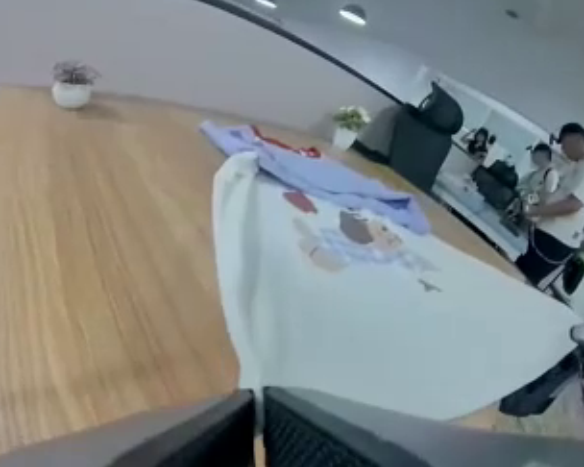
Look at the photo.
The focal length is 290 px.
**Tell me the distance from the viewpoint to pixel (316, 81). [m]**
about 0.850 metres

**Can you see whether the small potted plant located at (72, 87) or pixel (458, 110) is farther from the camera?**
pixel (458, 110)

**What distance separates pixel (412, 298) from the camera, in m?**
about 0.342 metres

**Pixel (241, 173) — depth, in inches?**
about 15.9 inches

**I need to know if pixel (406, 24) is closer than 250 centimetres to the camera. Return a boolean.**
false

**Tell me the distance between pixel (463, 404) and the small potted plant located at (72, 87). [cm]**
about 63.2 centimetres

